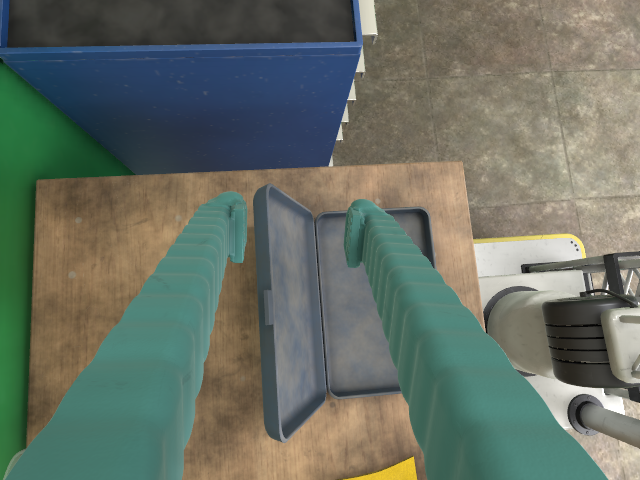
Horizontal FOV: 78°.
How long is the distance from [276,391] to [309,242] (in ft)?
0.738

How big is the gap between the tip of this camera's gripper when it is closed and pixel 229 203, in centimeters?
5.4

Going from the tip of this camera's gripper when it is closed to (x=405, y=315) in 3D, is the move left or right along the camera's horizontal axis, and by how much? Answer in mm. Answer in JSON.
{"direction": "right", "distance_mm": 48}

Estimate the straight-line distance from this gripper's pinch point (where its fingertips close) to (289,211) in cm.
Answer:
19.4

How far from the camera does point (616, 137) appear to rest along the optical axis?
5.343ft

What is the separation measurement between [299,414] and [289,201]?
0.785 ft

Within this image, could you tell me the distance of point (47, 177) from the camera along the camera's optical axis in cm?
58.9

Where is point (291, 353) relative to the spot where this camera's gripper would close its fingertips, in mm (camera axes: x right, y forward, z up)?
(-14, 147, -138)

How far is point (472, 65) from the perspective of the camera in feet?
5.349

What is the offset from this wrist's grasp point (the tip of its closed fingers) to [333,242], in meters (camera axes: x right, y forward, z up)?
(0.037, 0.264, -0.013)

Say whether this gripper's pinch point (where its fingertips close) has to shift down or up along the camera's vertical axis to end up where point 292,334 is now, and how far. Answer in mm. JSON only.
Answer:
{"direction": "down", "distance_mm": 119}

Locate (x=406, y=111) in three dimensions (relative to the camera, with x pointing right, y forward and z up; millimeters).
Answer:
(344, 1574, 511)

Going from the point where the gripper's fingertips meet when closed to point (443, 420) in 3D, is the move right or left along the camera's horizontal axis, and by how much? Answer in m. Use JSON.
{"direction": "right", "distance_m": 0.046}

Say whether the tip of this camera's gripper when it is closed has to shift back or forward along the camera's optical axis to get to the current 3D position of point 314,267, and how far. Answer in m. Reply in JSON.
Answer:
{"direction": "forward", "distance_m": 0.232}

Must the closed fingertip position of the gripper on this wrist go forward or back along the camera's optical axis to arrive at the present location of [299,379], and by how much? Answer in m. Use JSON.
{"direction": "forward", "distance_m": 0.163}

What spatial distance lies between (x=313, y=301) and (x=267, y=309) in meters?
0.169

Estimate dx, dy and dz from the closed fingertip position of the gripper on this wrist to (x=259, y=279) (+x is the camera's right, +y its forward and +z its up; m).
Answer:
(-0.041, 0.081, -0.047)

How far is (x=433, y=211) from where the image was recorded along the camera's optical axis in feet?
1.935

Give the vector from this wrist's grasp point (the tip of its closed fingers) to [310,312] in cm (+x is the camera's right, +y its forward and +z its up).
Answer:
(0.5, 22.2, -10.5)

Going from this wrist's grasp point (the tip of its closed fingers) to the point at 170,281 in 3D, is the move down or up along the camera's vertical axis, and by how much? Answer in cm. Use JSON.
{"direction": "down", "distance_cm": 2.4}
